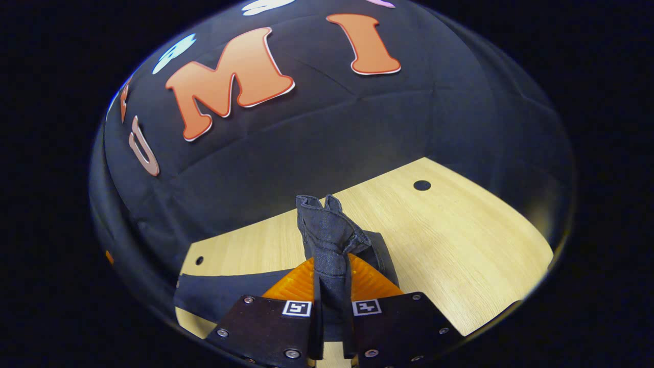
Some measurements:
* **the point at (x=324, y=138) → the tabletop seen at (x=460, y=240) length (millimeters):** 465
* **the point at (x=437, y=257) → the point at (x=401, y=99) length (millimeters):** 522
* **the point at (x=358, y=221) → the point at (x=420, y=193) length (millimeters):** 201
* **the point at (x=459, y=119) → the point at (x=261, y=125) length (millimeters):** 754
